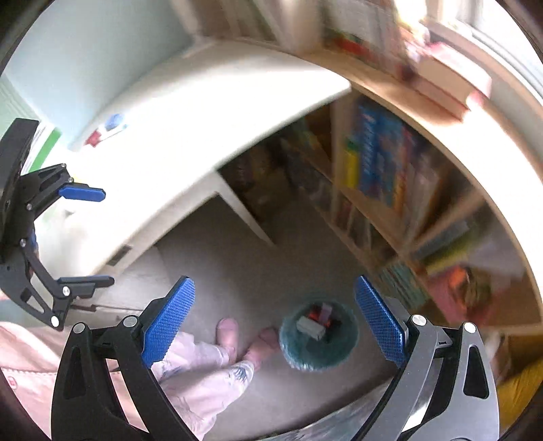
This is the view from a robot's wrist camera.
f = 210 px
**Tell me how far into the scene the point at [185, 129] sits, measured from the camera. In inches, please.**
10.2 inches

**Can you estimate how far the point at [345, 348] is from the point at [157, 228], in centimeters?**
63.1 centimeters

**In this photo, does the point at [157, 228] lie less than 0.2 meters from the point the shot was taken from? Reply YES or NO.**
NO

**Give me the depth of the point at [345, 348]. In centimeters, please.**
54.1 centimeters

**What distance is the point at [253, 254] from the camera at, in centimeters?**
95.2 centimeters

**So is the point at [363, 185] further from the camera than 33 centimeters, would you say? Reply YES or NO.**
YES

